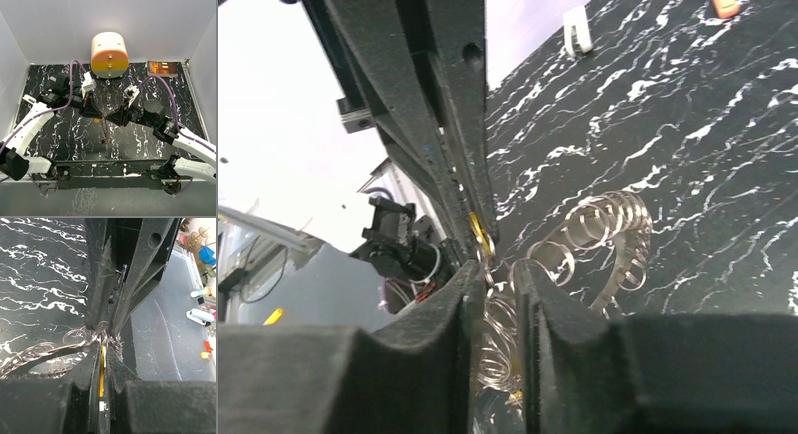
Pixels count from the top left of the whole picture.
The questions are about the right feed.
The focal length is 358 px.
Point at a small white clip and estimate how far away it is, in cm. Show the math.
Location: (577, 32)
Edges: (563, 34), (588, 29)
Size in pixels = √((588 − 563)² + (34 − 29)²) = 25 px
Actual size ≈ 4.1 cm
Distance from the camera = focal length × actual size / size in pixels = 358 × 4.1 / 25 = 58.7 cm
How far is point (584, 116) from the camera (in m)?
0.55
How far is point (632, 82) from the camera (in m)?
0.53
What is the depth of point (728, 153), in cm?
40.8
